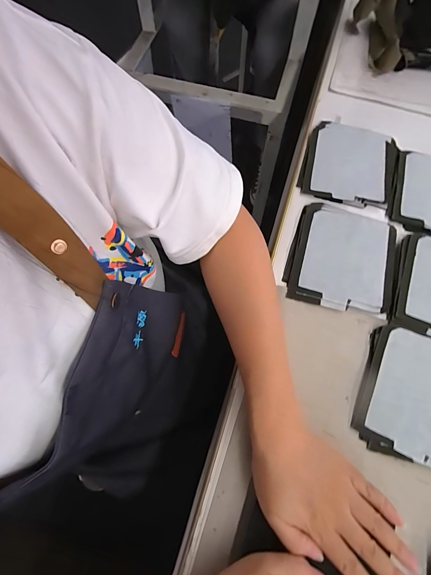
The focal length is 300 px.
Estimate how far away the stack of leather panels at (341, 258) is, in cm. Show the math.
Edge pixels: (294, 250), (394, 268)
Physical size ≈ 13.7 cm
Size in the image = √((394 - 294)² + (268 - 250)²) = 102 px
Depth = focal length × physical size / size in the image = 300 × 13.7 / 102 = 40.3 cm
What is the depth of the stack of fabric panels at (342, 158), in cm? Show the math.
Edge pixels: (305, 155), (394, 176)
Physical size ≈ 14.3 cm
Size in the image = √((394 - 305)² + (176 - 155)²) = 91 px
Depth = focal length × physical size / size in the image = 300 × 14.3 / 91 = 47.1 cm
